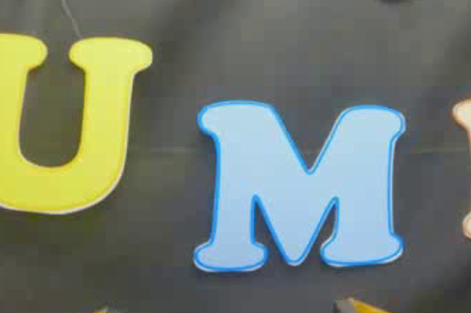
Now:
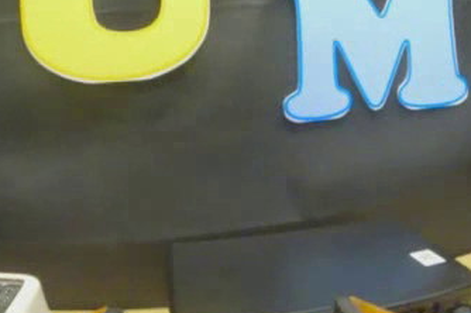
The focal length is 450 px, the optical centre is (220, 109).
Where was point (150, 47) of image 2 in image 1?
[65, 185]
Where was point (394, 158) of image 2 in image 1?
[311, 312]
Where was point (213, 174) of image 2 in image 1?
[115, 308]
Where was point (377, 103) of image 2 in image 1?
[295, 259]
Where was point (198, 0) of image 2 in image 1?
[115, 145]
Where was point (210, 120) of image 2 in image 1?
[117, 258]
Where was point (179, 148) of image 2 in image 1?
[84, 280]
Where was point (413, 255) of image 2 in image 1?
out of view
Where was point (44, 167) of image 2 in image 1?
out of view
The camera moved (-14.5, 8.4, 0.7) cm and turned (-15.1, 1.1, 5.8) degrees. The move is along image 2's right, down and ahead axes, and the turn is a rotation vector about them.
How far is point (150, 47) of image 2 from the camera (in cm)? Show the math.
In image 1: (65, 185)
Lens distortion: too large to triangulate
Depth by eye: about 68.9 cm
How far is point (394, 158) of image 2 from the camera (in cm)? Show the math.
In image 1: (311, 312)
Lens distortion: too large to triangulate
Depth by eye: about 76.6 cm
